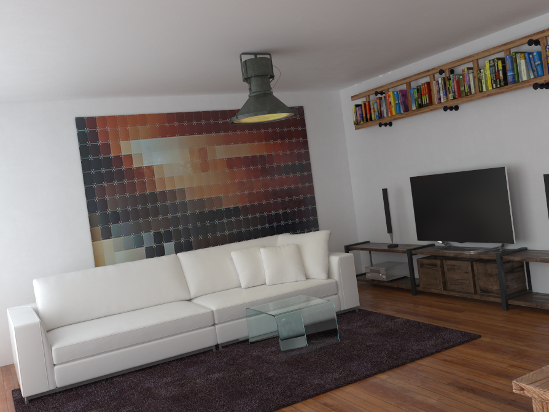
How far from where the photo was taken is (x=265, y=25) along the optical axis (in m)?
3.86

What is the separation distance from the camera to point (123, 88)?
5344mm

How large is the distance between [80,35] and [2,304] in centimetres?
294

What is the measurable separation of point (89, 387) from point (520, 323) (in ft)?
11.3

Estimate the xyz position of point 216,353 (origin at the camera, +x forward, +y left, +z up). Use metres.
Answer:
(4.62, 0.49, -1.25)

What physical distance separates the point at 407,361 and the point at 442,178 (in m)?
2.32

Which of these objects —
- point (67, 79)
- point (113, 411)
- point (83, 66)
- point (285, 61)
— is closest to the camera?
point (113, 411)

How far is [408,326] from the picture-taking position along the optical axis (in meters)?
4.69

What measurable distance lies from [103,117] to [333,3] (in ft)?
10.1

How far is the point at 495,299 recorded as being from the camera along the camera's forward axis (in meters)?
4.99

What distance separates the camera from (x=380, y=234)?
269 inches

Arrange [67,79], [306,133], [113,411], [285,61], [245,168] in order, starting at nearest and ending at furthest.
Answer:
[113,411], [67,79], [285,61], [245,168], [306,133]

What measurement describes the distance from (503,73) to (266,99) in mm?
2121

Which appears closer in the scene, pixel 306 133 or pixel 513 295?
pixel 513 295

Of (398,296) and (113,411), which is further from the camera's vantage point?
(398,296)

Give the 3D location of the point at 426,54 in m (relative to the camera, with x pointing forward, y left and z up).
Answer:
(5.58, -1.56, 1.56)

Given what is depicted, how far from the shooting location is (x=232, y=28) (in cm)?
384

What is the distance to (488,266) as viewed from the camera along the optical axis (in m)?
5.07

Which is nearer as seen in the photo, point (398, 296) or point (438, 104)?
point (438, 104)

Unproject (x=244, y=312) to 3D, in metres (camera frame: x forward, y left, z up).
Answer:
(4.83, 0.26, -0.94)

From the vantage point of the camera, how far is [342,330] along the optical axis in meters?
4.85

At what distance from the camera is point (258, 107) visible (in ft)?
14.4

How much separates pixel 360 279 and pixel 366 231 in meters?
0.68
